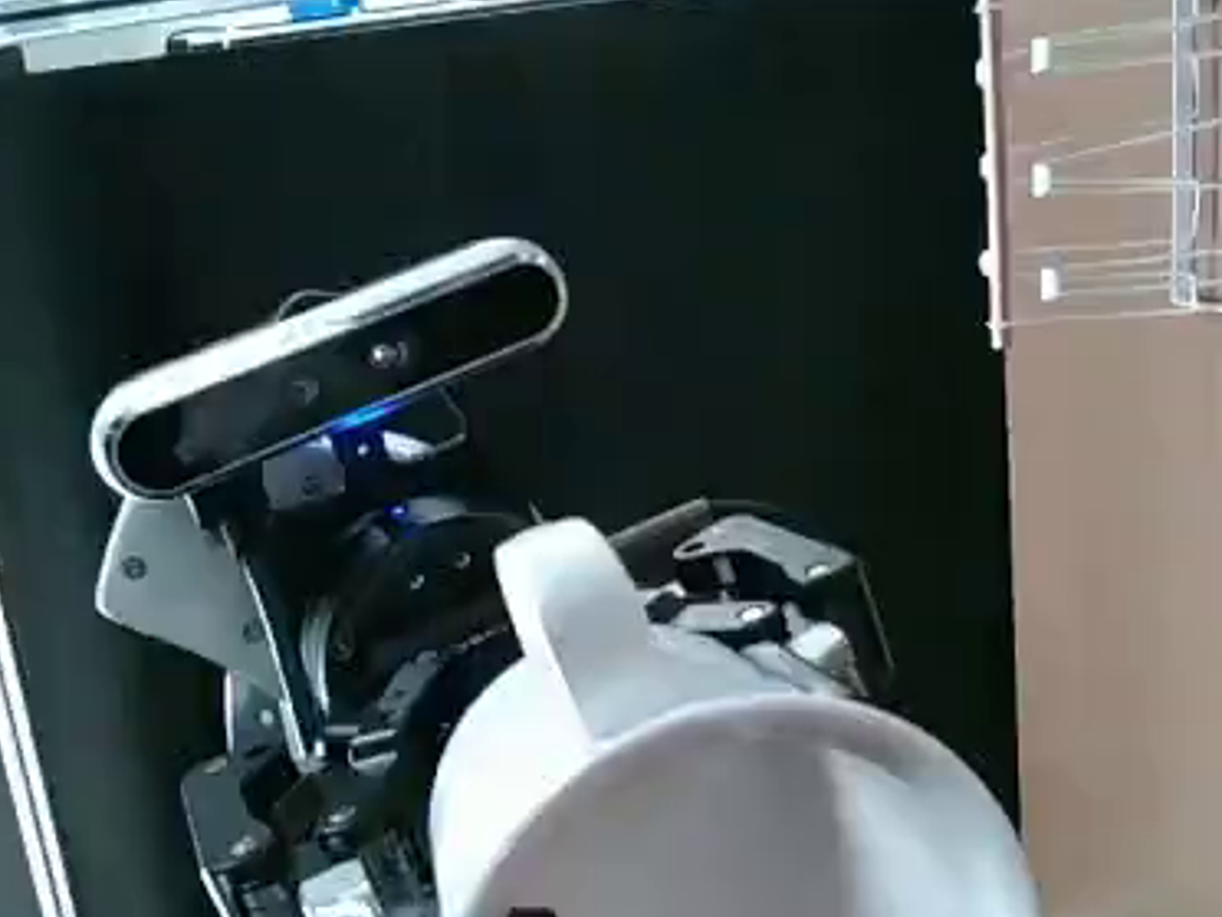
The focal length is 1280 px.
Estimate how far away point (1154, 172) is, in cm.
98.8
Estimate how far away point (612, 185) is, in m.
1.315
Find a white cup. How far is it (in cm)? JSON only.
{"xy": [786, 889], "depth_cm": 19.6}
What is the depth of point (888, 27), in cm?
129.0
